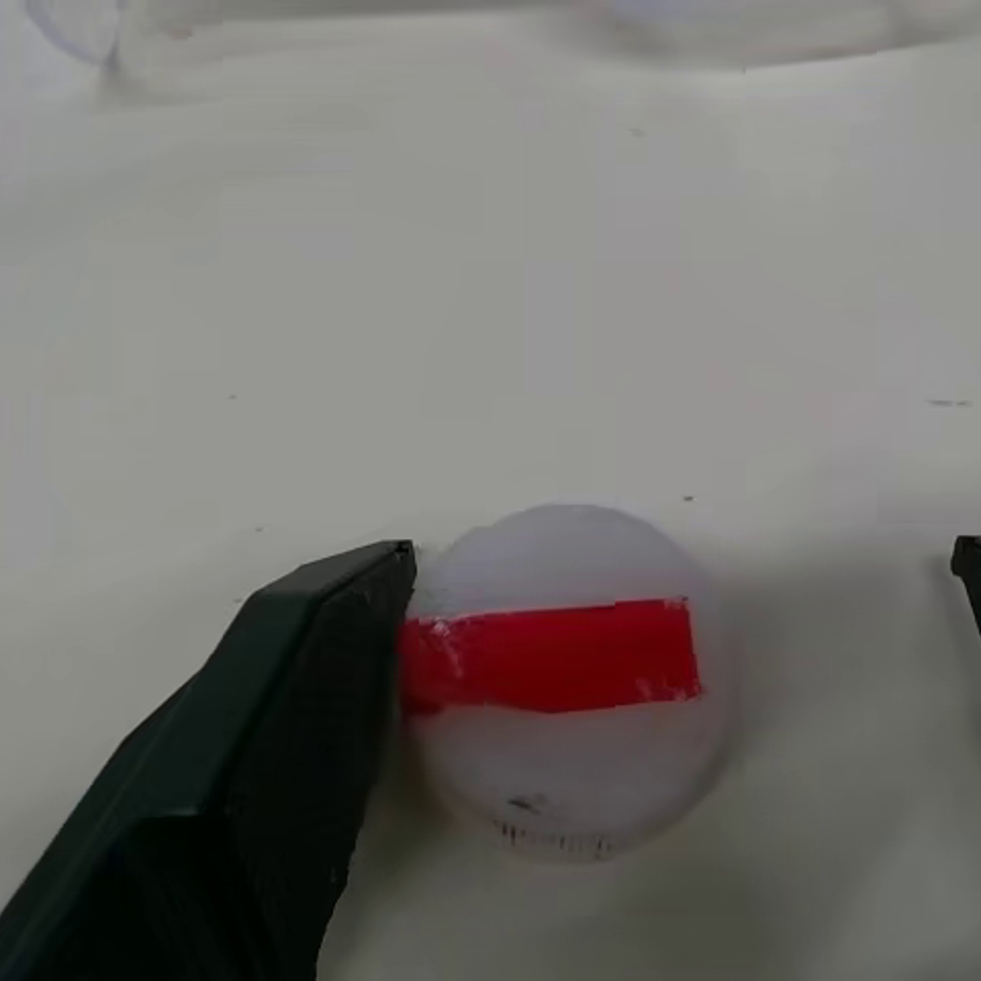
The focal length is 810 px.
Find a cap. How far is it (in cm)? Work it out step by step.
Pixel: (556, 677)
Opposite edges: (567, 505), (567, 857)
Size in pixels = 857 − 505 = 352 px
Physical size ≈ 3.9 cm
Depth = focal length × physical size / size in pixels = 810 × 3.9 / 352 = 9.0 cm
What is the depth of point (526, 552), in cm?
9.3
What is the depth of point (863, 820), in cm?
9.0
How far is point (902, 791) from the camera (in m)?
0.092
